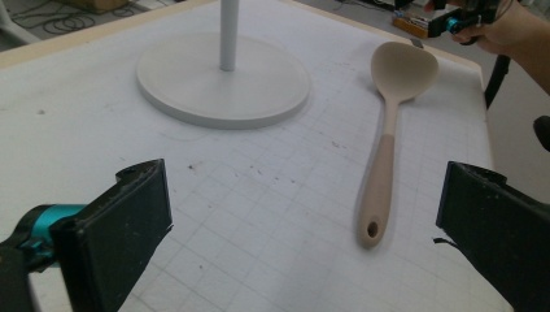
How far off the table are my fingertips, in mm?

approx. 103 millimetres

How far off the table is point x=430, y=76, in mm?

approx. 37 millimetres

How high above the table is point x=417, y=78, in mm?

approx. 30 millimetres

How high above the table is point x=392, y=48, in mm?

approx. 52 millimetres

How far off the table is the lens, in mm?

approx. 185 millimetres

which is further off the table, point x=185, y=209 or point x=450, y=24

point x=450, y=24

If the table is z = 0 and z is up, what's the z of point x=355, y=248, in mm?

approx. 0 millimetres

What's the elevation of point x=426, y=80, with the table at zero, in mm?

approx. 32 millimetres

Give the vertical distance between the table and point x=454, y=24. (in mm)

approx. 93 millimetres

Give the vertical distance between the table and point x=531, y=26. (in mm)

approx. 104 millimetres

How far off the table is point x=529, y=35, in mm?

approx. 94 millimetres

